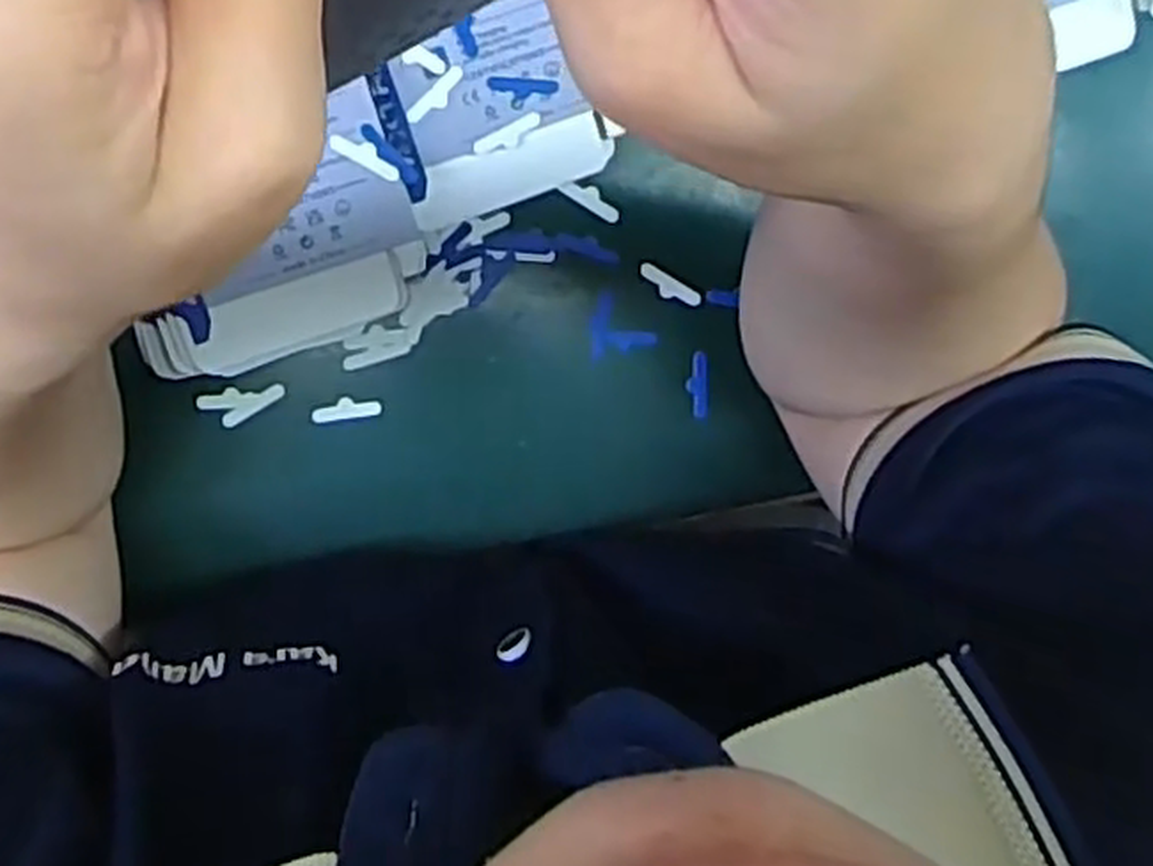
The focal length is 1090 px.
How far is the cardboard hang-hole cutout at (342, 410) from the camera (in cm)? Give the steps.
Endpoints: (310, 414), (382, 404)
True size: about 2.8 cm
Size in the image = sqrt((382 - 310)^2 + (414 - 404)^2) = 73 px
Depth = focal length * true size / size in the image = 1090 * 2.8 / 73 = 41.8 cm
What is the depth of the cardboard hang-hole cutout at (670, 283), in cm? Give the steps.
Endpoints: (639, 266), (701, 303)
True size: about 2.9 cm
Size in the image = sqrt((701 - 639)^2 + (303 - 266)^2) = 72 px
Depth = focal length * true size / size in the image = 1090 * 2.9 / 72 = 43.9 cm
